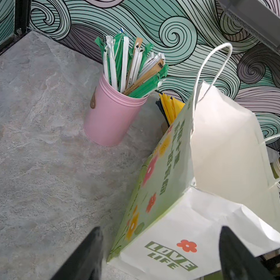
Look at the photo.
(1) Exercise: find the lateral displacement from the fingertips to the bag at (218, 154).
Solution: Roughly 0.120 m to the right for the bag at (218, 154).
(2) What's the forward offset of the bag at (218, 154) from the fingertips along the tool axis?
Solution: About 0.263 m.
